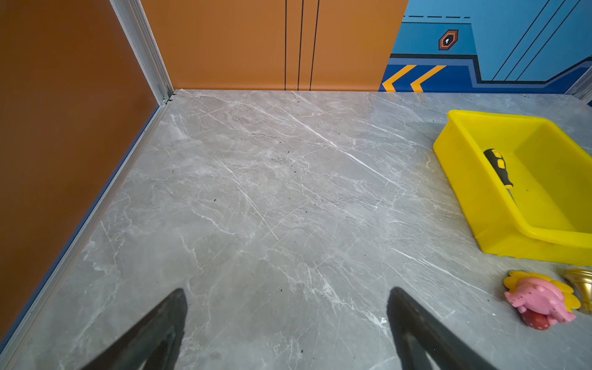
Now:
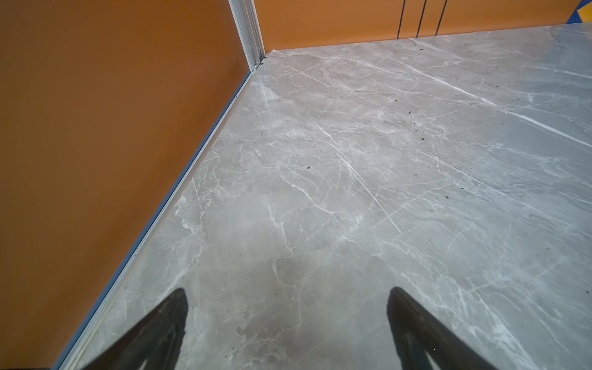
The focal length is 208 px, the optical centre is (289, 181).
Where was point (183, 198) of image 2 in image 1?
[92, 242]
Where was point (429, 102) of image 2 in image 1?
[301, 144]
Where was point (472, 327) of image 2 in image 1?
[313, 289]
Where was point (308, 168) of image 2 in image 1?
[214, 201]
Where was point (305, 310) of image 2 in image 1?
[212, 309]
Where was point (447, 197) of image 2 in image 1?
[306, 211]
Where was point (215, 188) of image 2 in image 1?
[127, 228]
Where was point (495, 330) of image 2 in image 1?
[324, 287]
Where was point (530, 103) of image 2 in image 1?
[353, 145]
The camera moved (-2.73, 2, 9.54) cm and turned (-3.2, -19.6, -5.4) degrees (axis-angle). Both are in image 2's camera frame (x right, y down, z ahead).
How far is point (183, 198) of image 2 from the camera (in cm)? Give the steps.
Same point in image 1: (92, 242)
Lens distortion: small
Without the rotation = (92, 242) rotated by (3.2, 19.6, 5.4) degrees = (195, 207)
Disparity in x = 195 − 183 = 12 px
Pixels from centre = 195 − 289 = -94 px
Depth = (focal length × move right − pixels from centre × move ahead) / disparity = (208 × (-2.73) − (-94) × 9.54) / 12 = (-567.84 − (-896.76)) / 12 = 328.92 / 12 = 27.4 cm
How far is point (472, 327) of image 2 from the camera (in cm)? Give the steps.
Same point in image 1: (313, 289)
Lens distortion: small, but non-square pixels can throw off triangulation
Estimated depth ≈ 15.1 cm
